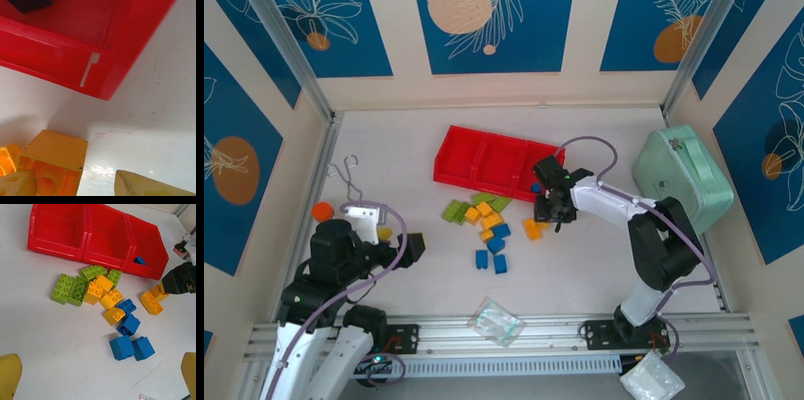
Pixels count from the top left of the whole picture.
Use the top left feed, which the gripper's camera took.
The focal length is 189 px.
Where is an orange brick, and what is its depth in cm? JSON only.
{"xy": [54, 171], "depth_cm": 9.4}
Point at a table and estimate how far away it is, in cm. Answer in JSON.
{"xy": [169, 116], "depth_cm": 12.1}
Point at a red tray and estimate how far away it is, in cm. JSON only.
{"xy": [63, 50], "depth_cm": 7.5}
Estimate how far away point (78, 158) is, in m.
0.10
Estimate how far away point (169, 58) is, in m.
0.11
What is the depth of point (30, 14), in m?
0.11
